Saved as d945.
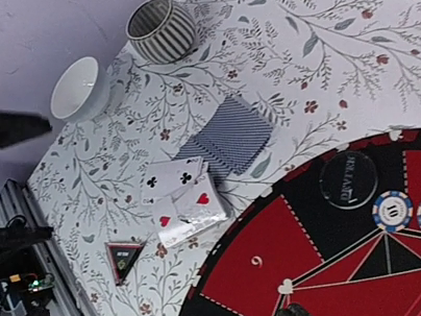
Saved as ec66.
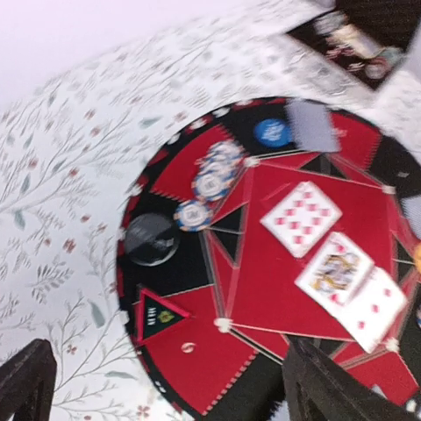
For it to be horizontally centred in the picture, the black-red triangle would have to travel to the left.
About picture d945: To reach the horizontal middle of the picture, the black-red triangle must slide right.
